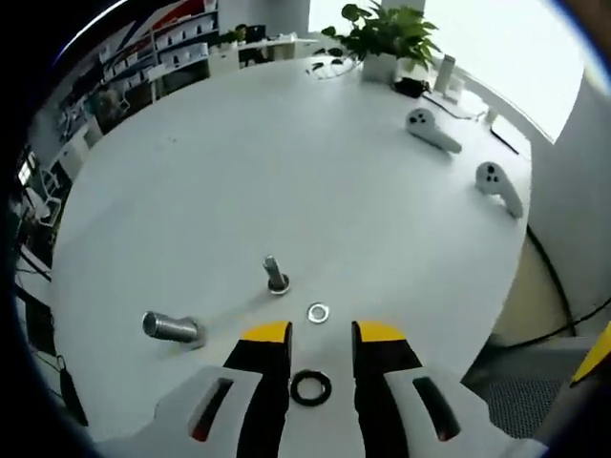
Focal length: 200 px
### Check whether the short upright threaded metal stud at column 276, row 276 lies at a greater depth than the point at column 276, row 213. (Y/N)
N

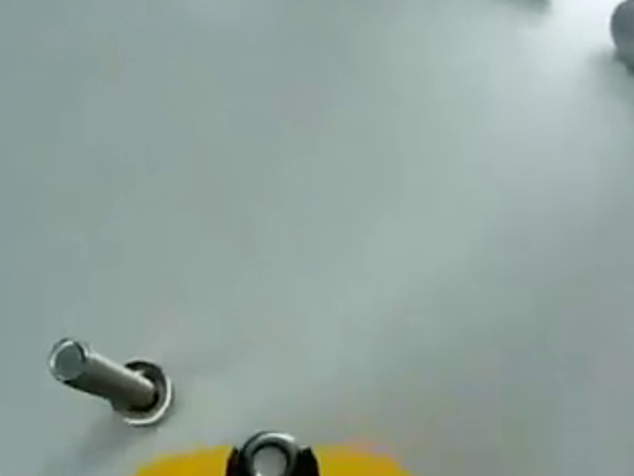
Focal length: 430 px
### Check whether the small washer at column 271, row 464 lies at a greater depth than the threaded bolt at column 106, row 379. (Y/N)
Y

